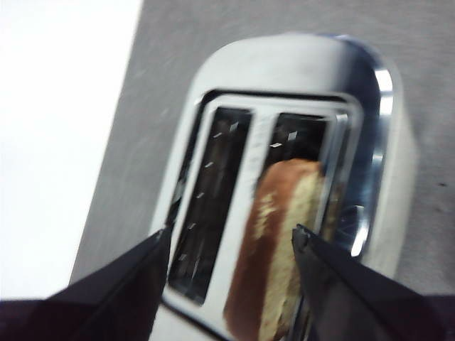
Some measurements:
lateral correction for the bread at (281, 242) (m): right by 0.023
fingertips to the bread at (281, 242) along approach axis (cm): 1.4
